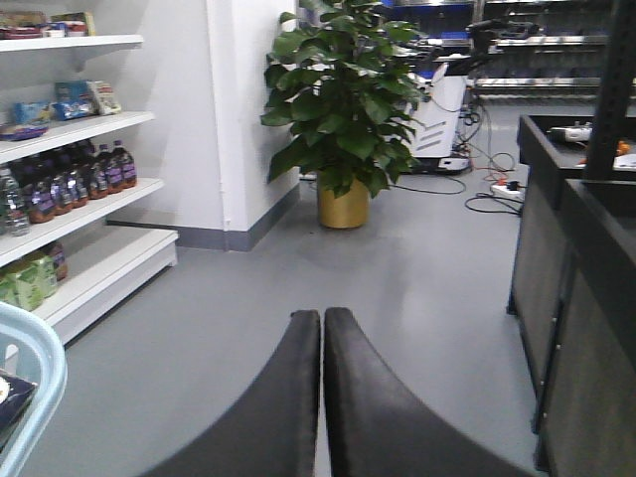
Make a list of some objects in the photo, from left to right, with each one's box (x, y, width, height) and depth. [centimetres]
white shelf: [0, 111, 155, 53]; 174.5 cm
light blue plastic basket: [0, 302, 67, 175]; 33.6 cm
white shelf: [0, 178, 163, 88]; 223.2 cm
white shelf: [0, 35, 143, 18]; 200.2 cm
snack bag: [6, 260, 38, 51]; 168.1 cm
snack bag: [25, 250, 33, 48]; 178.7 cm
dark beverage bottle: [29, 162, 27, 62]; 178.5 cm
white shelf: [34, 226, 144, 117]; 207.8 cm
dark beverage bottle: [66, 166, 22, 43]; 191.3 cm
dark beverage bottle: [87, 155, 21, 45]; 201.6 cm
snack bag: [87, 80, 35, 35]; 218.4 cm
dark beverage bottle: [112, 140, 25, 49]; 212.4 cm
potted green plant: [261, 0, 159, 228]; 249.0 cm

